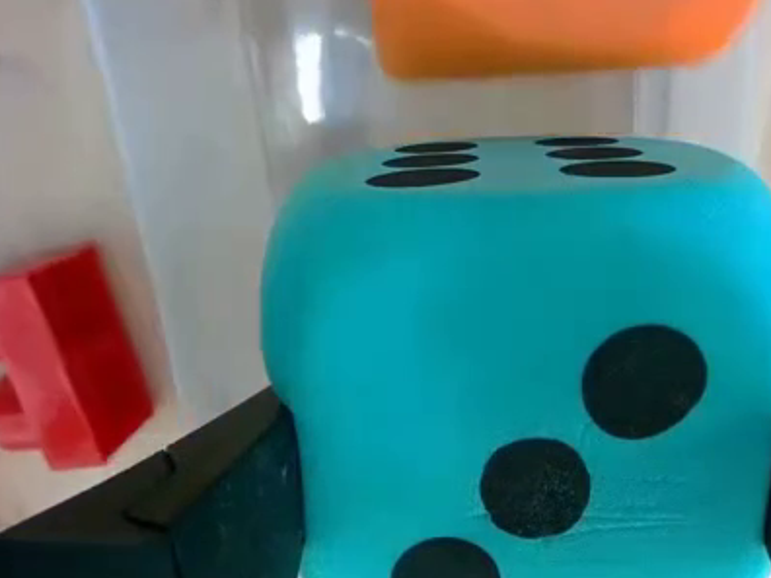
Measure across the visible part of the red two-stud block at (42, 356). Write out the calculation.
True size ≈ 6.1 cm
Opposite edges: (12, 272), (83, 465)
Apparent size = √((83 − 12)² + (465 − 272)²) = 206 px
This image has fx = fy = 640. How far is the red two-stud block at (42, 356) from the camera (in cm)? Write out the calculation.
Depth = focal length × true size / apparent size = 640 × 6.1 / 206 = 19.0 cm
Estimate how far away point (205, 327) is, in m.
0.214
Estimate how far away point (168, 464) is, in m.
0.070
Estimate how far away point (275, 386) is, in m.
0.083
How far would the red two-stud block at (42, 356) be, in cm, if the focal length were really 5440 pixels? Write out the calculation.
Depth = focal length × true size / apparent size = 5440 × 6.1 / 206 = 161.1 cm
